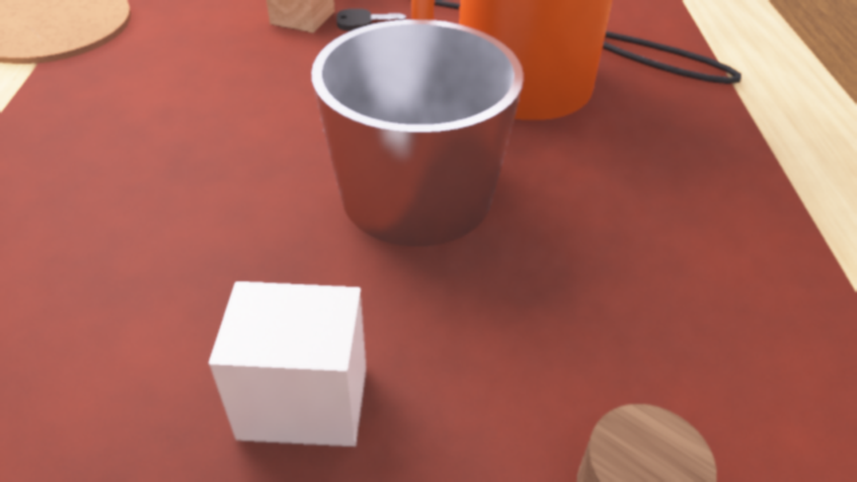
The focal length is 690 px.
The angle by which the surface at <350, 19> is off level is 2°.
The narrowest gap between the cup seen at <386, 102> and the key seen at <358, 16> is 117mm.
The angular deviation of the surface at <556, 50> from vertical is 0°.
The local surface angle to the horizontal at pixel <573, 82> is 90°.
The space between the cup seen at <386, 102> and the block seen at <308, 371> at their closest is 56mm.
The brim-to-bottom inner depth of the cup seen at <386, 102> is 54mm.
